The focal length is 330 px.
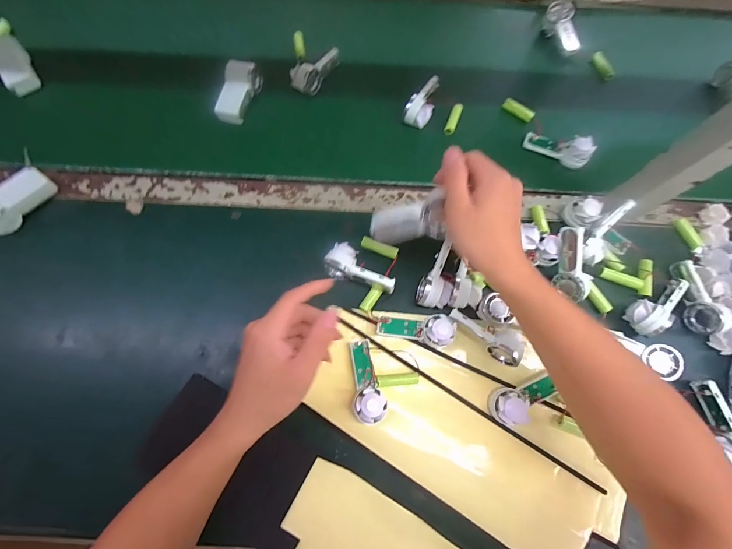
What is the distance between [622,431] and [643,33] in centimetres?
67.8

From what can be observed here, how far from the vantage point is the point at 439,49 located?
26.72 inches

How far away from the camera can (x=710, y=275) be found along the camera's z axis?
1.313ft

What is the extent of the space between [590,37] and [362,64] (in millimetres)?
422

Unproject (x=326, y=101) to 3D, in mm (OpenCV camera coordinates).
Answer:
(-99, -437, 824)

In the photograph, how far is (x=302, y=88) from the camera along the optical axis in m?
0.508

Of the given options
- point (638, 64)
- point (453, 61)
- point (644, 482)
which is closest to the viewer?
point (644, 482)

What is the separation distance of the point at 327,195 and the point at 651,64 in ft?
2.014

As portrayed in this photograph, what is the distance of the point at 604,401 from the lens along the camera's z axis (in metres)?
0.264

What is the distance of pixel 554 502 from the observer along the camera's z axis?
0.361 metres

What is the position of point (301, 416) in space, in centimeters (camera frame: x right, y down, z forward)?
(-7.4, 16.2, 37.1)

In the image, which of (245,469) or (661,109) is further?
(661,109)

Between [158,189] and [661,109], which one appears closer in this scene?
[158,189]

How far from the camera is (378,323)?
0.399 metres

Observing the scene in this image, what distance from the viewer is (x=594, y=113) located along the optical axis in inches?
24.86

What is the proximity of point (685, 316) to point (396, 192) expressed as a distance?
1.316 feet

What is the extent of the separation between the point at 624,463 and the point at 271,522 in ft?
1.103

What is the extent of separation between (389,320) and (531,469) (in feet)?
0.769

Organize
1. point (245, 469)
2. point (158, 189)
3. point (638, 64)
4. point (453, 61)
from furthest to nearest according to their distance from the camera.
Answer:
point (453, 61) > point (638, 64) > point (158, 189) > point (245, 469)

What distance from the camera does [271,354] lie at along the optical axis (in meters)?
0.280

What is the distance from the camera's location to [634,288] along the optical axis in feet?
1.364

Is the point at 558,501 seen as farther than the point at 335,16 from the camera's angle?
No

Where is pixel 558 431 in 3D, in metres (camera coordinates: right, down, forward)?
(0.217, 0.177, 0.367)
